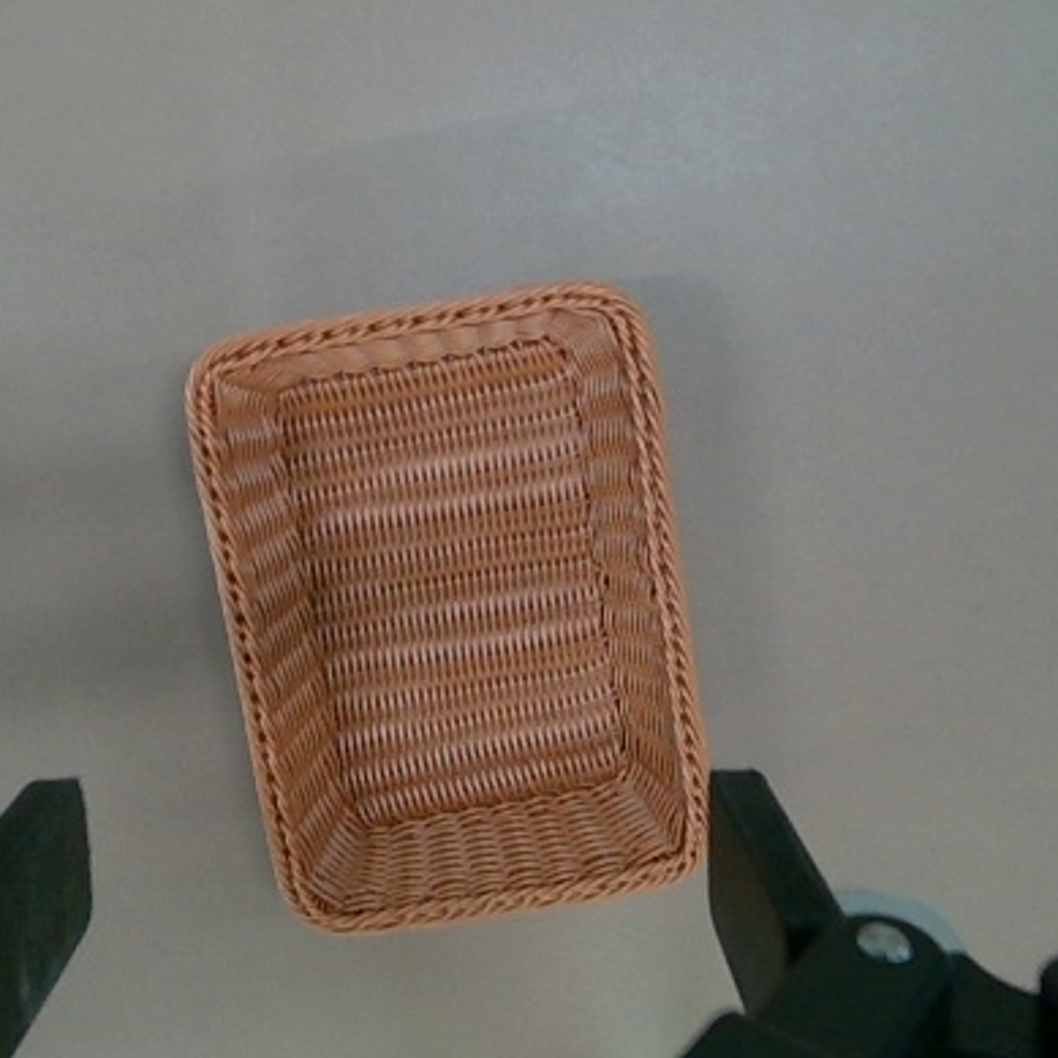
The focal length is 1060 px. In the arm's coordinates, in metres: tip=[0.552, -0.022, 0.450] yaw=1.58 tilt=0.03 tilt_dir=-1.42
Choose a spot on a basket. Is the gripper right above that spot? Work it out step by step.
Basket: at (436, 480)
Spot straight below the gripper: (466, 421)
Offset right in the picture ≈ -0.017 m
Offset up in the picture ≈ -0.034 m
Picture right, in the arm's axes = (cos(yaw), sin(yaw)) = (cos(1.58), sin(1.58)) = (-0.009, 1.000)
Picture up, in the arm's axes = (-sin(yaw), cos(yaw)) = (-1.000, -0.009)
Move = offset right * picture right + offset up * picture up = -0.017 * (-0.009, 1.000) + (-0.034) * (-1.000, -0.009) = (0.034, -0.017) m
New position = tip + move = (0.552, -0.022) + (0.034, -0.017) = (0.586, -0.039) m
Distance to move = sqrt(0.034^2 + (-0.017)^2) = 0.038 m
Lined up (within 0.02 m)? 0.038 >= 0.02, so no
